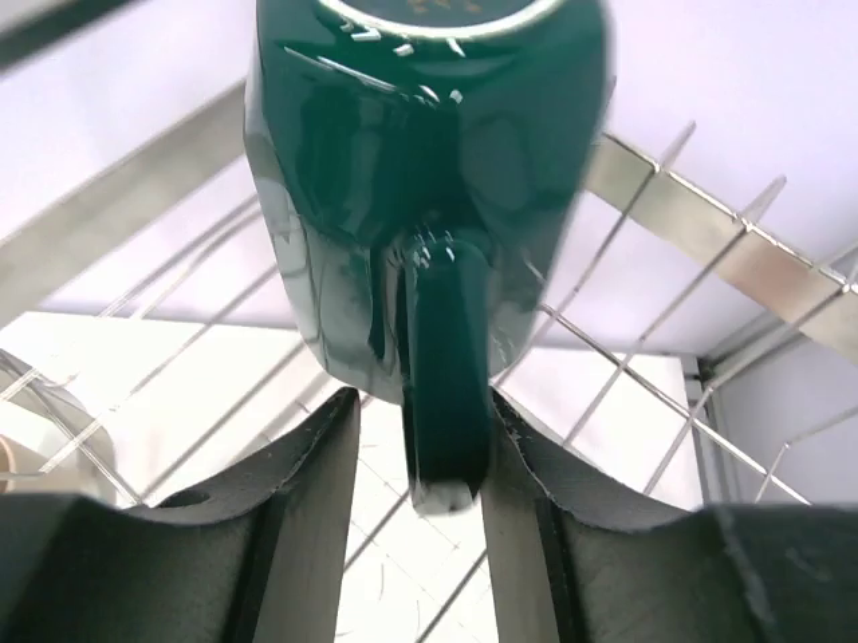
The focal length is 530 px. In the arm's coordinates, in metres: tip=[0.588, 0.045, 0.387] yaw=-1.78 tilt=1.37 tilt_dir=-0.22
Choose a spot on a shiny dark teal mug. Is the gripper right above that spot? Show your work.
Shiny dark teal mug: at (421, 130)
Going straight down, the gripper lands at: (415, 397)
Offset right in the picture ~ -0.003 m
Offset up in the picture ~ 0.020 m
Picture right, in the arm's axes = (cos(yaw), sin(yaw)) = (cos(-1.78), sin(-1.78)) = (-0.208, -0.978)
Picture up, in the arm's axes = (-sin(yaw), cos(yaw)) = (0.978, -0.208)
Move = offset right * picture right + offset up * picture up = -0.003 * (-0.208, -0.978) + 0.020 * (0.978, -0.208) = (0.020, -0.001) m
New position = tip + move = (0.588, 0.045) + (0.020, -0.001) = (0.608, 0.044) m
Distance to move = sqrt(0.020**2 + (-0.001)**2) = 0.02002 m
Lined up (within 0.02 m)? 0.02002 >= 0.02, so no
